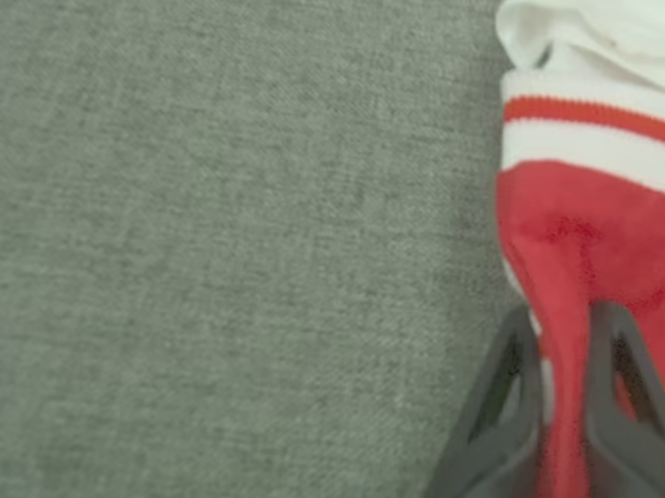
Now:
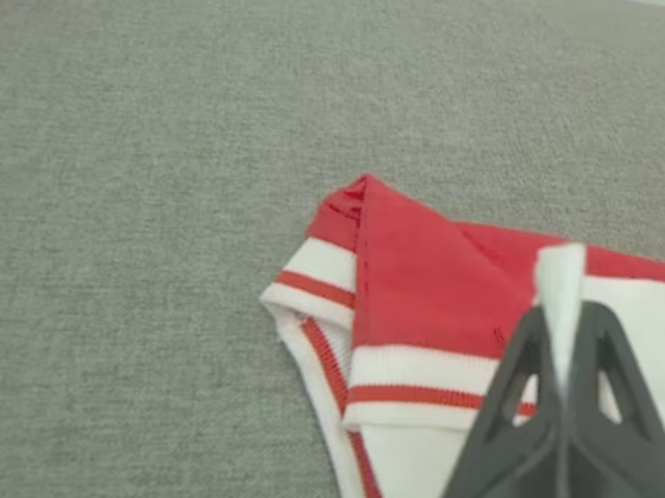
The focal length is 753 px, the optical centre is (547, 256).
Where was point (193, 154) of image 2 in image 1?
out of view
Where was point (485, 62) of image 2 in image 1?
out of view
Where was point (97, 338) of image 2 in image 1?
out of view
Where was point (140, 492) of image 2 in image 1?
[352, 69]
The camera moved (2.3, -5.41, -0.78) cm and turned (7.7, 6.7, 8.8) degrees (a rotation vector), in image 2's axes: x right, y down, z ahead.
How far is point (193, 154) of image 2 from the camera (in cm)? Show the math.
In image 1: out of view, so can't triangulate
Depth ≈ 20.9 cm
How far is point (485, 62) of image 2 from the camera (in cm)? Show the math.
In image 1: out of view, so can't triangulate
Depth ≈ 29.1 cm
